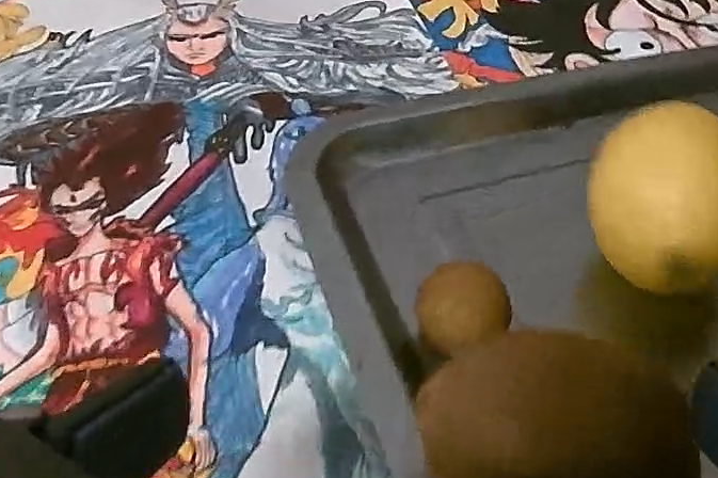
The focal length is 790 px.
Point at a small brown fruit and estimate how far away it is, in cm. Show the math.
Position in the image: (463, 305)
Edge pixels: (417, 324), (502, 285)
Apparent span = sqrt((502 - 417)^2 + (324 - 285)^2) = 94 px
Real span: about 2.7 cm
Distance = focal length * real span / apparent span = 790 * 2.7 / 94 = 22.7 cm
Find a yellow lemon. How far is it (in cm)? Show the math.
Position in the image: (671, 209)
Edge pixels: (671, 101), (671, 296)
Apparent span = 296 - 101 = 195 px
Real span: about 5.9 cm
Distance = focal length * real span / apparent span = 790 * 5.9 / 195 = 23.9 cm
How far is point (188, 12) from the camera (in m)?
0.367
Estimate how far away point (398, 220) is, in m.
0.274
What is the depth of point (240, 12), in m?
0.376
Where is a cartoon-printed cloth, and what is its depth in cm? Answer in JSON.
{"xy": [178, 116], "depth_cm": 30.4}
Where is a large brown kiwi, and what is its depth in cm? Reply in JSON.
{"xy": [557, 449], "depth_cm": 15.0}
